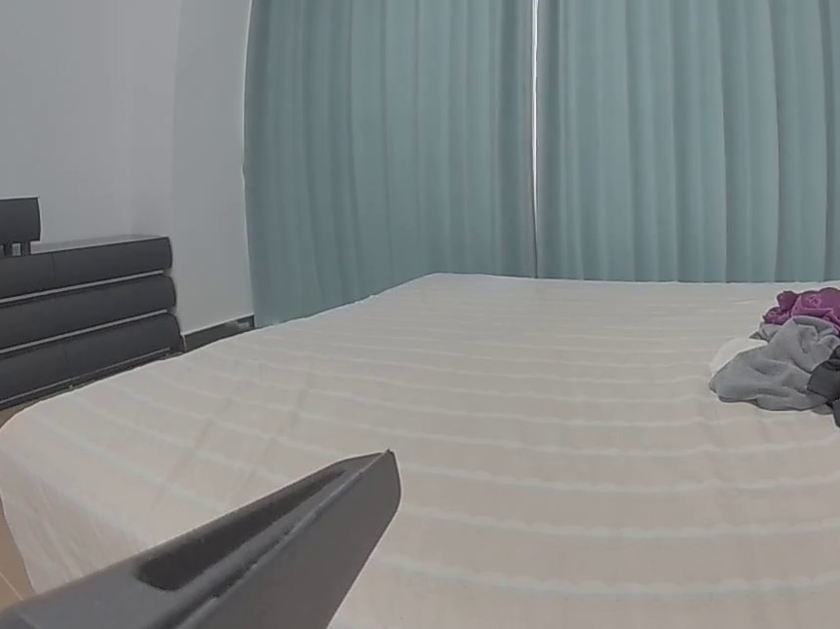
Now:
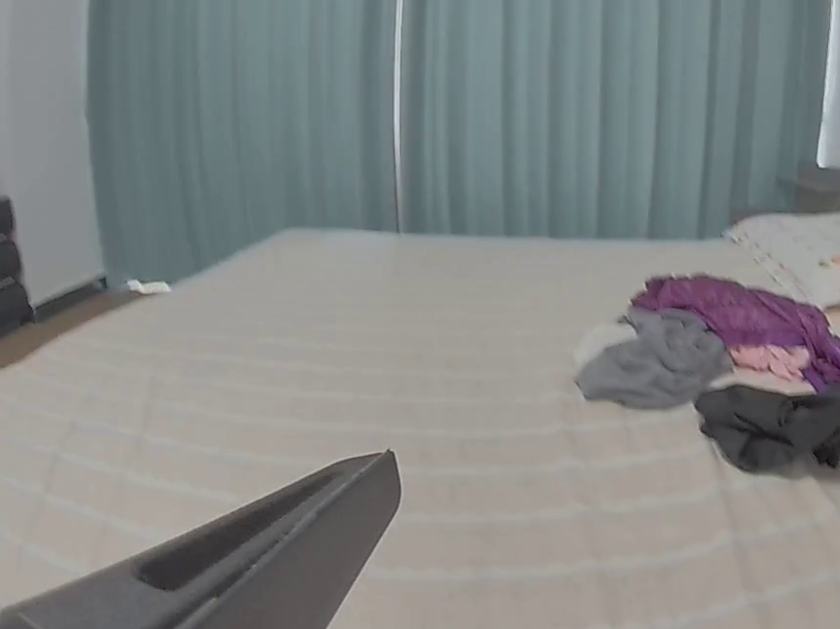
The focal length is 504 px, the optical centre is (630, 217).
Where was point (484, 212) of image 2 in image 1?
[617, 260]
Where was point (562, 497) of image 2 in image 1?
[699, 474]
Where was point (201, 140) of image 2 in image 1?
[351, 195]
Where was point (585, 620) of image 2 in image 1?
[720, 575]
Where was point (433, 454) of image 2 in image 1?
[574, 438]
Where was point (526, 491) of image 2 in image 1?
[664, 469]
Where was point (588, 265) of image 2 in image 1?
[722, 300]
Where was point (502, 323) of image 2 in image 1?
[638, 343]
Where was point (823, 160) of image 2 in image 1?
out of view
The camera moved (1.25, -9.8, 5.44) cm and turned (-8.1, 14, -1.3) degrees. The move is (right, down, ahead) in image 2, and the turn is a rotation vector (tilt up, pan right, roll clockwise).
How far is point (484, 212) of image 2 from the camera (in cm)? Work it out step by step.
Same point in image 1: (617, 260)
Lens distortion: small
Corrected for the turn = (617, 260) rotated by (8.1, -14, 1.3) degrees = (490, 187)
Shift in y = 187 − 212 = -25 px
Pixels from centre = 187 − 217 = -30 px
Depth = (focal length × move down − pixels from centre × move ahead) ÷ shift = (504 × (-9.8) − (-30) × 5.44) ÷ (-25) = (-4939.2 − (-163.2)) ÷ (-25) = -4776 ÷ (-25) = 191.0 cm
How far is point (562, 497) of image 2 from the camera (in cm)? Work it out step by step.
Same point in image 1: (699, 474)
Lens distortion: too large to triangulate
Estimated depth ≈ 51.5 cm
